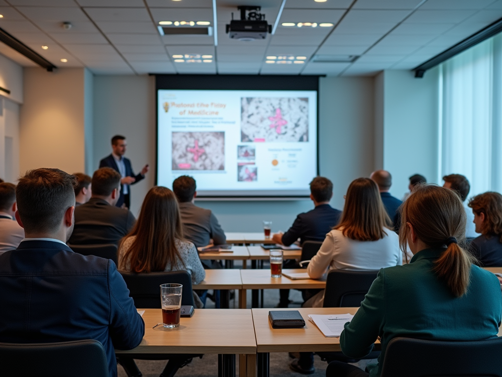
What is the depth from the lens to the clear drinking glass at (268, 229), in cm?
465.2
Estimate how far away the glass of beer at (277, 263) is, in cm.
273.6
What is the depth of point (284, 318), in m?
1.80
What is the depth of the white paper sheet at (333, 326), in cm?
183.9
